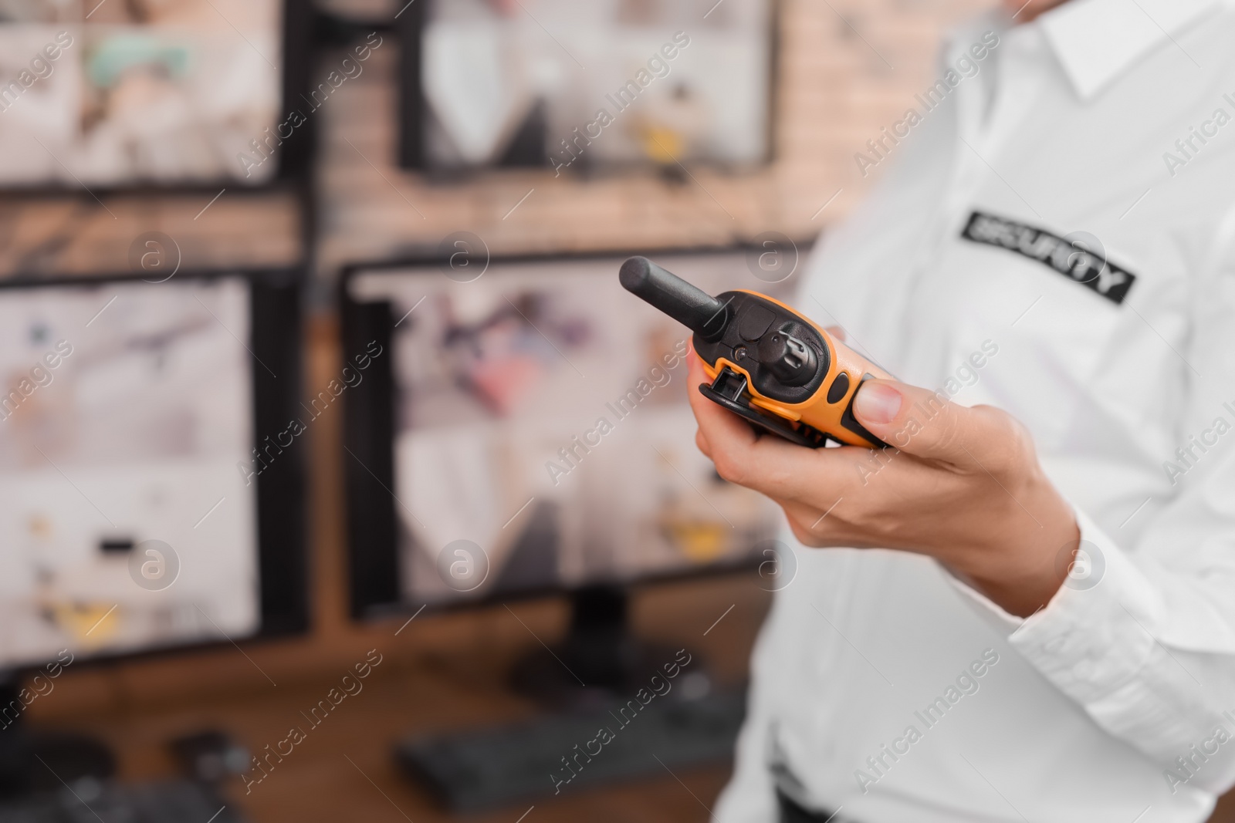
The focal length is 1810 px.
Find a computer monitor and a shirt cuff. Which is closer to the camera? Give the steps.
Computer monitor: at (529, 434), depth ~ 173.5 cm
Shirt cuff: at (1086, 619), depth ~ 104.9 cm
Comparison: 104.9 < 173.5
Answer: shirt cuff
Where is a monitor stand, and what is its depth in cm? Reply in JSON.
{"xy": [593, 656], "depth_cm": 188.8}
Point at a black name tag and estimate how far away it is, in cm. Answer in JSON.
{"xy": [1053, 254], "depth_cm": 115.5}
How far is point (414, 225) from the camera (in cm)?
188.4
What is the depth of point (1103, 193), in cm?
115.5
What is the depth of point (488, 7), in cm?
179.8
